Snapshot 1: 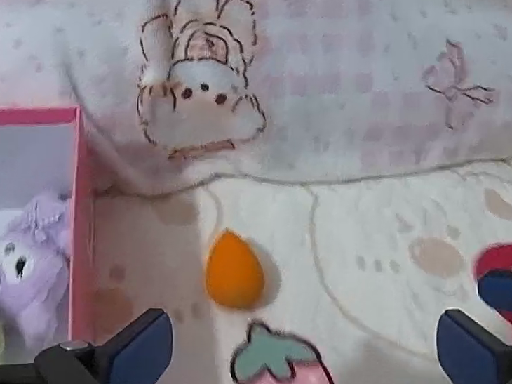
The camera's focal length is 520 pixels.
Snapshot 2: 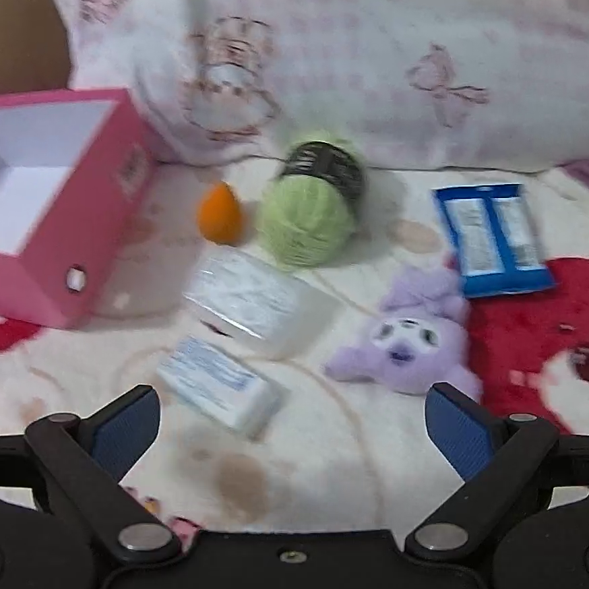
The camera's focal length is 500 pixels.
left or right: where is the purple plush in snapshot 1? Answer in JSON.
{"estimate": "left"}
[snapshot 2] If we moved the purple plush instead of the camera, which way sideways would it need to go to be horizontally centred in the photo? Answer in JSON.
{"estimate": "left"}
